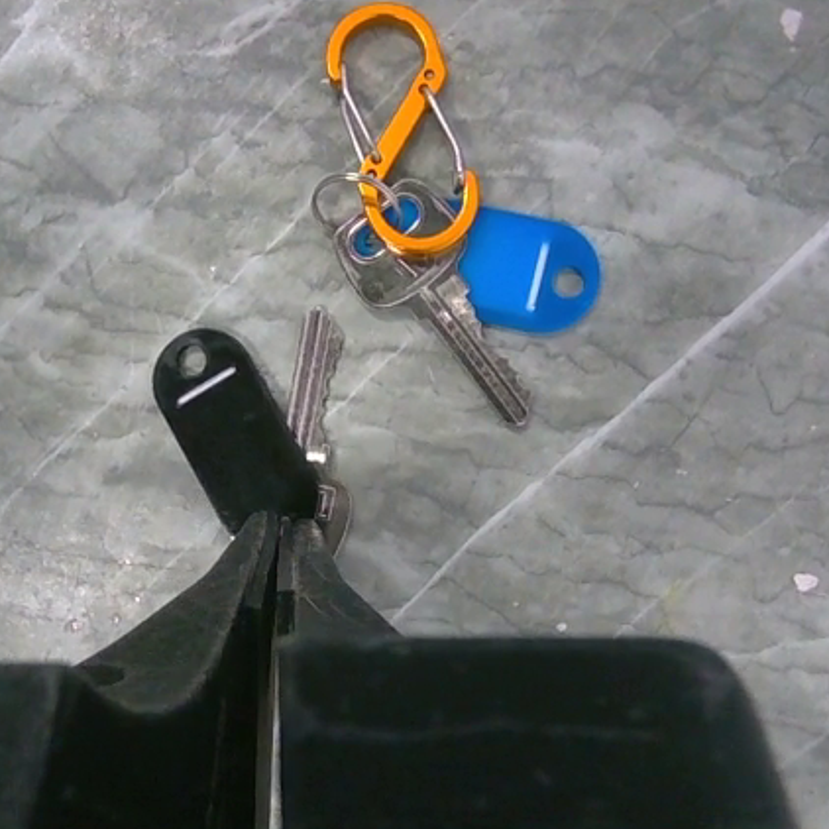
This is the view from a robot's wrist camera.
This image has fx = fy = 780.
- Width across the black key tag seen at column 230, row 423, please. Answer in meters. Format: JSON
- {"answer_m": 0.022}
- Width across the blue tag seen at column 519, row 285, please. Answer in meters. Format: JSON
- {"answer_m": 0.028}
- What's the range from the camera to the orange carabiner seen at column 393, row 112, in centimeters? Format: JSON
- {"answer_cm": 15.5}
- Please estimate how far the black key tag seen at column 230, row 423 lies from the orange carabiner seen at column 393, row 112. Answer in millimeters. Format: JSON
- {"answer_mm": 71}
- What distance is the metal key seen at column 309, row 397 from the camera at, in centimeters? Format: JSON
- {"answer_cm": 16.1}
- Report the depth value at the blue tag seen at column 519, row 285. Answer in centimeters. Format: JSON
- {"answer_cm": 15.2}
